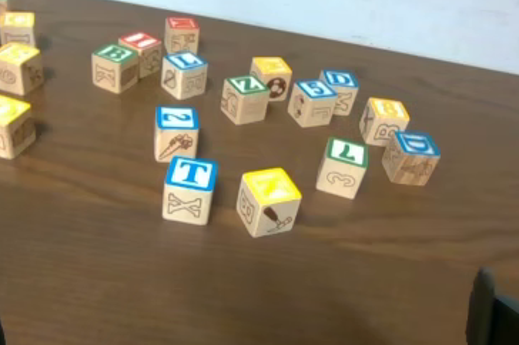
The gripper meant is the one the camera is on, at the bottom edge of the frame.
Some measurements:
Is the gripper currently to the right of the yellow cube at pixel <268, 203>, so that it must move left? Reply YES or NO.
NO
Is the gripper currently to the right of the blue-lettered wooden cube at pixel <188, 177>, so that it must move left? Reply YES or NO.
YES
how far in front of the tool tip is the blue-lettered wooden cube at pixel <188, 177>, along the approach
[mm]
186 mm ahead.
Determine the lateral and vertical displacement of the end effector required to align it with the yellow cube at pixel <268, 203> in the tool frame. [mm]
Move 22 mm right and 62 mm down.
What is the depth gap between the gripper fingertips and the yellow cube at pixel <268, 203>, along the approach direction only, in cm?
17.5 cm from the fingertips.
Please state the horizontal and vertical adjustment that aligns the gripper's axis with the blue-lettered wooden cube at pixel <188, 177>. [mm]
Move 27 mm left and 50 mm down.
